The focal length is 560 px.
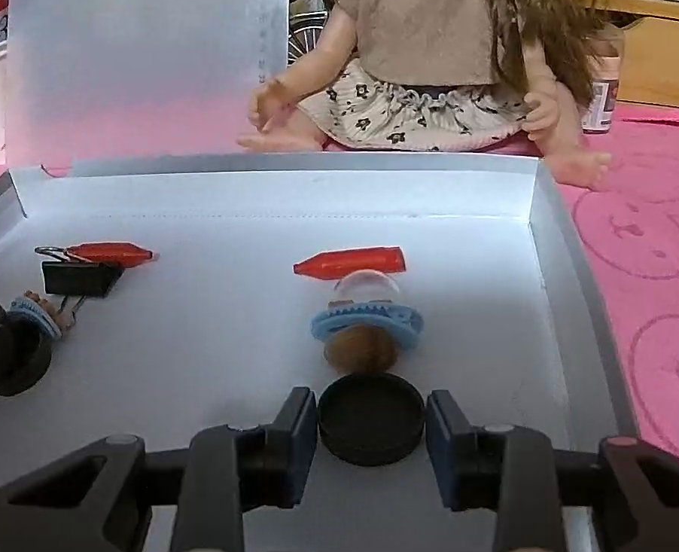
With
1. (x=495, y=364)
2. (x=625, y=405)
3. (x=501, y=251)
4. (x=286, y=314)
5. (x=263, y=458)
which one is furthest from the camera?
(x=501, y=251)

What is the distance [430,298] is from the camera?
220 mm

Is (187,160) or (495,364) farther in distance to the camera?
(187,160)

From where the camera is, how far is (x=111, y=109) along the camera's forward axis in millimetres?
363

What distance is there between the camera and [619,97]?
0.370 metres

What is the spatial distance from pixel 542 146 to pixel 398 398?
0.189m

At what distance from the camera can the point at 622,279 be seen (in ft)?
0.735

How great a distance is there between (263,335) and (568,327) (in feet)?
0.368

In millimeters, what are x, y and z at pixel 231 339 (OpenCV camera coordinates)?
(-41, 24, 210)

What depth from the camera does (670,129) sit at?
34.8 centimetres

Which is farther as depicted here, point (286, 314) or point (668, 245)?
point (668, 245)

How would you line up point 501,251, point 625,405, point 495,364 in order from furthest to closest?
point 501,251 → point 495,364 → point 625,405

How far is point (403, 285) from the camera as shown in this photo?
226 mm

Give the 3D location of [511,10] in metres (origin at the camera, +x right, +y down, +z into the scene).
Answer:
(0.097, -0.153, 0.286)

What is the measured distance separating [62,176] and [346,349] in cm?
20.7

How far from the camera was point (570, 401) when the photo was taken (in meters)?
0.171

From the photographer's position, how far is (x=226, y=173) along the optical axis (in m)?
0.271

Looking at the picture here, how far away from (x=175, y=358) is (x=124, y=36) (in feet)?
0.866

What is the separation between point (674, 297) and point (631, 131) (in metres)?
0.188

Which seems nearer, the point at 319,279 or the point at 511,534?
the point at 511,534

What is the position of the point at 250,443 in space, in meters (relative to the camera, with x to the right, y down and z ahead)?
(-0.016, 0.029, 0.094)

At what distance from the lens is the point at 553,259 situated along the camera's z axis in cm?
21.2

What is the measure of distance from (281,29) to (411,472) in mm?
292
